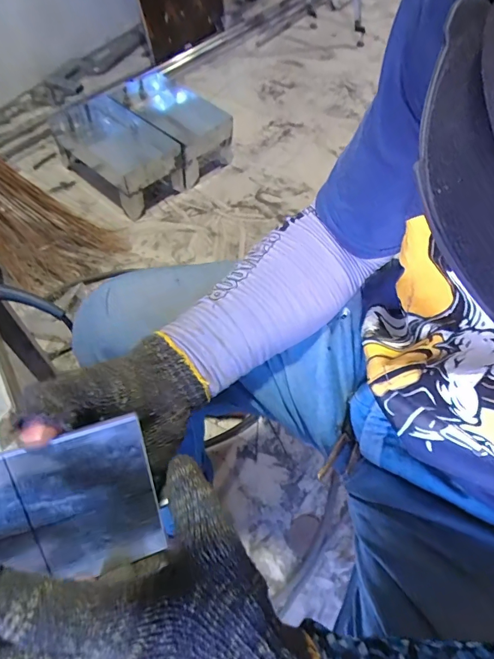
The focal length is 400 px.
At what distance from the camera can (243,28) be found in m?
2.042

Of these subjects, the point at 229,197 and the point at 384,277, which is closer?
the point at 384,277

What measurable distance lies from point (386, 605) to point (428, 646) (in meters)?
0.068

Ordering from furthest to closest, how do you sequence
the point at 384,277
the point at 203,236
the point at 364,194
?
1. the point at 203,236
2. the point at 384,277
3. the point at 364,194

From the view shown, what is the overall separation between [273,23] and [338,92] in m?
0.814

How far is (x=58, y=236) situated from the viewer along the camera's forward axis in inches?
44.20

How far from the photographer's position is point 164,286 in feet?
1.276

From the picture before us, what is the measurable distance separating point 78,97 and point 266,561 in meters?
1.775

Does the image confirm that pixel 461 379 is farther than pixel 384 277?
No

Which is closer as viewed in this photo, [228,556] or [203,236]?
[228,556]

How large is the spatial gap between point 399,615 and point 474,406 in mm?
180

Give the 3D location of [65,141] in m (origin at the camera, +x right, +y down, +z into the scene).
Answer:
(-0.590, -0.611, 1.314)

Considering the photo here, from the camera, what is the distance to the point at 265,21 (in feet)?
7.013

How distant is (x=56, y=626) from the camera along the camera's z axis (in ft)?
0.557

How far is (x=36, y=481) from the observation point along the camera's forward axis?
0.226m

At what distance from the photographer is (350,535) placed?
0.810 meters

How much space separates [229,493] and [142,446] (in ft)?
2.146

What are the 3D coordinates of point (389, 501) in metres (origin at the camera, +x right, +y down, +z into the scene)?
(0.122, 0.147, 0.346)

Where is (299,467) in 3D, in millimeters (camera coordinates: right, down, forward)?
(113, 299, 877)

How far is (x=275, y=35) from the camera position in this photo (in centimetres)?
210.8

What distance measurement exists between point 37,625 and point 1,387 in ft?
0.854

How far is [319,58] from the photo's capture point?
1885mm

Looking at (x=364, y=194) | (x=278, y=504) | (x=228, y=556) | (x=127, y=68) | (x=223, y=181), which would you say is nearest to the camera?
(x=228, y=556)
